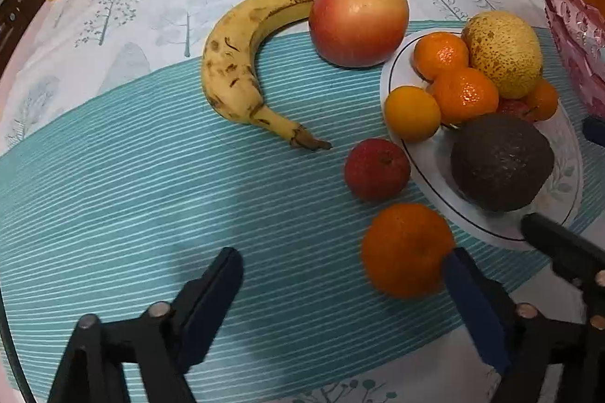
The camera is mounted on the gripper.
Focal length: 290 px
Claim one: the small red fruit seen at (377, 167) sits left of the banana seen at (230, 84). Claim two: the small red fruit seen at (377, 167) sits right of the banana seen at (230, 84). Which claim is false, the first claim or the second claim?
the first claim
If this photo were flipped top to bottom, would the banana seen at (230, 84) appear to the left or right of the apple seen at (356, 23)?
left
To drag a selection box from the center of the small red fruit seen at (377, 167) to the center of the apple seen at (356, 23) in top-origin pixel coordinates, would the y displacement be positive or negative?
negative
